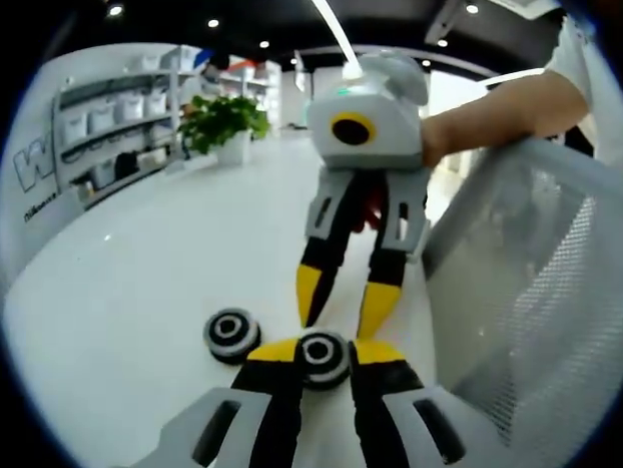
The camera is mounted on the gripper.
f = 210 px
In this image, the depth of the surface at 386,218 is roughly 13.7 cm.
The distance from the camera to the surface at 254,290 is 19.5 cm.
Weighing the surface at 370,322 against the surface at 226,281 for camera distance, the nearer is the surface at 370,322.
